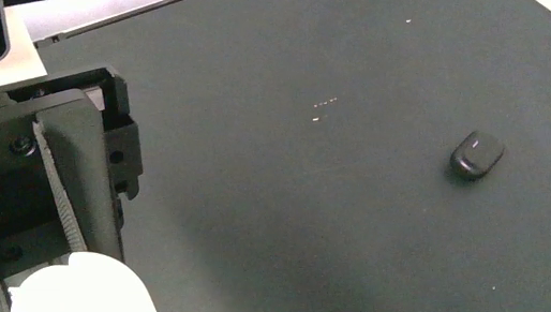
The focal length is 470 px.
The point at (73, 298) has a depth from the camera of 12.6 cm.
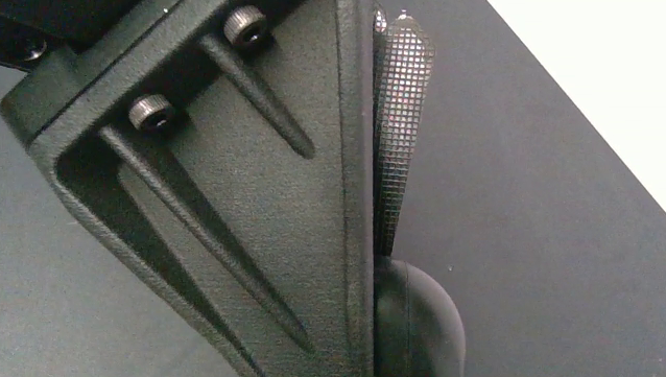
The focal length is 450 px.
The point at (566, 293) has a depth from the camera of 43.8 cm.
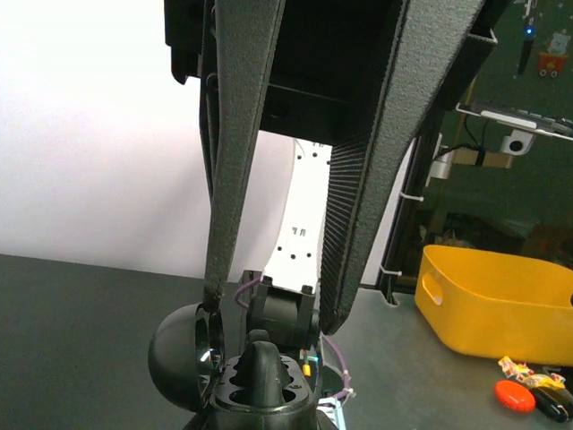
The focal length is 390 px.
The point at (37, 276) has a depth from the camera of 63.6 cm.
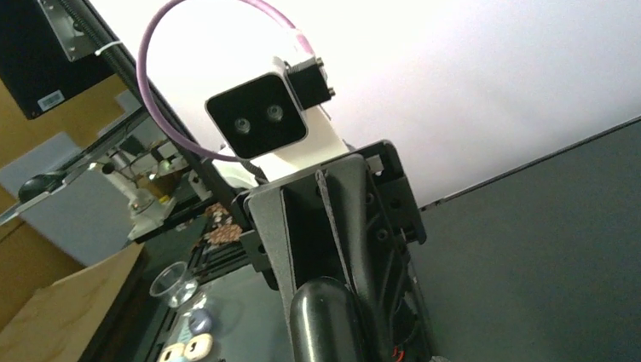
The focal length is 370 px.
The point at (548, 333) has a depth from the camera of 41.8 cm.
